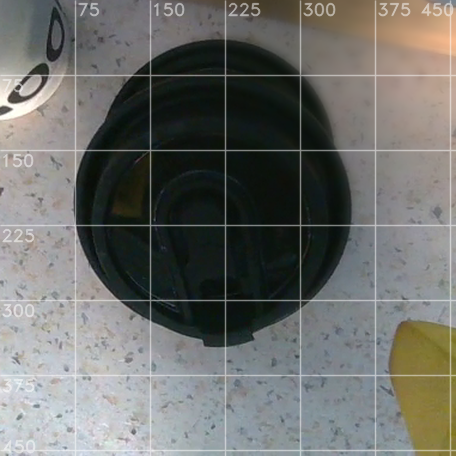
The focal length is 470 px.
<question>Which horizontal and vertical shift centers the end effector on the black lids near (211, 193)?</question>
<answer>right: 0.7 cm, up: 0.8 cm</answer>
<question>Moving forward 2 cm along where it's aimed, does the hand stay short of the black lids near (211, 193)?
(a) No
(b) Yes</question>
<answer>b</answer>
